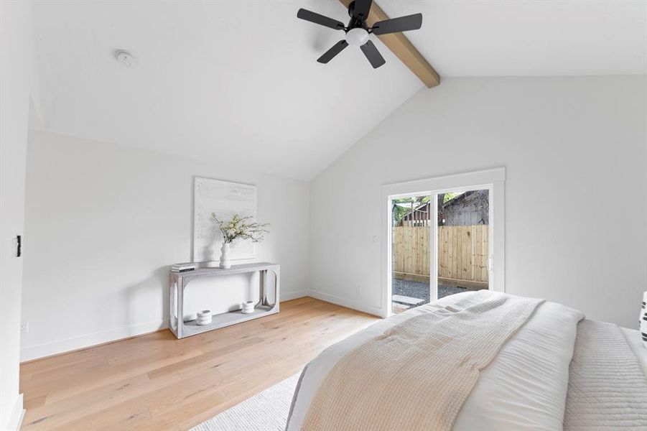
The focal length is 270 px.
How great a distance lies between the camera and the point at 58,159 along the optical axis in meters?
2.75

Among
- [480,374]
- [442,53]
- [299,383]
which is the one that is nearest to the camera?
[480,374]

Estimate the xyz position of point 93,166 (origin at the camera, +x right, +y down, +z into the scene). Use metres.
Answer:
(-2.47, -0.53, 2.94)

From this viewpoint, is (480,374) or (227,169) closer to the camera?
(480,374)

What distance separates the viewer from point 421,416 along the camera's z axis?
861mm

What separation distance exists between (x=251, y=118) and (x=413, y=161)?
2.16 metres

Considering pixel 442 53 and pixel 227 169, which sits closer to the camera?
pixel 442 53

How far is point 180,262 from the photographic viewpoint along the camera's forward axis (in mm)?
3500

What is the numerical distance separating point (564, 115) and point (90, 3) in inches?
157

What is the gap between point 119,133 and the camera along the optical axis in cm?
298

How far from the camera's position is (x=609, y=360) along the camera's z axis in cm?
122

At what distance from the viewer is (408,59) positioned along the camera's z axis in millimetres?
2877

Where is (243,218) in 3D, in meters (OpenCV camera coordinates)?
(-1.20, 0.04, 4.13)

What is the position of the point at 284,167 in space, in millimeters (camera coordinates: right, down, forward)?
(-644, -779, 4465)

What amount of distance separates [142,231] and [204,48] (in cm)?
214

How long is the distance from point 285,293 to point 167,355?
218 cm

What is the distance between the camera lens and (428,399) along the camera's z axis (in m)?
0.89

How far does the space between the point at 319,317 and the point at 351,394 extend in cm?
293

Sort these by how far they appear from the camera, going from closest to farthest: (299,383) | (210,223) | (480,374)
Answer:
1. (480,374)
2. (299,383)
3. (210,223)

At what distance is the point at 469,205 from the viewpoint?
323cm

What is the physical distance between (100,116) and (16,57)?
49.6 inches

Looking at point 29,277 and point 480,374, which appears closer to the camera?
point 480,374

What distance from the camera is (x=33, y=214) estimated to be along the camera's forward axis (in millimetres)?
2607
